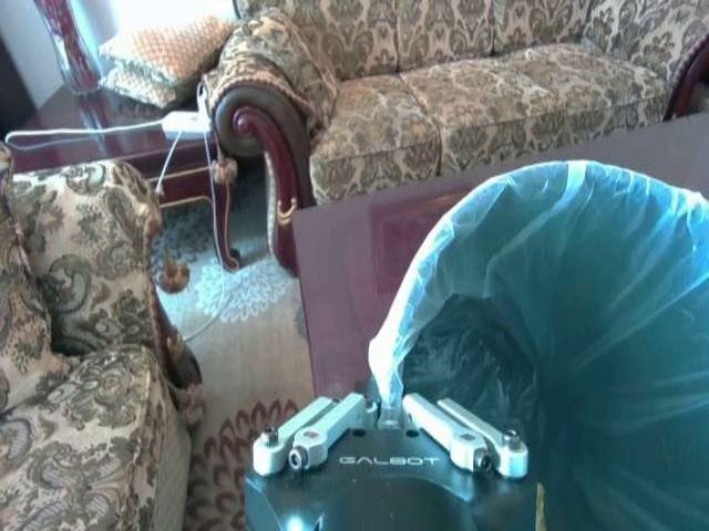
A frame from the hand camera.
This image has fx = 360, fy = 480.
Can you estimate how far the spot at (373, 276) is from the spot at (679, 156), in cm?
about 95.0 cm

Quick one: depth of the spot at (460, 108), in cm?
about 146.5 cm

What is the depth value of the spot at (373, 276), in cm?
about 81.3 cm

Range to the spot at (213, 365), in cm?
about 131.0 cm

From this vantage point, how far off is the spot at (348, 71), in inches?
about 68.1 in

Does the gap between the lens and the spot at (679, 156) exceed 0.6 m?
yes

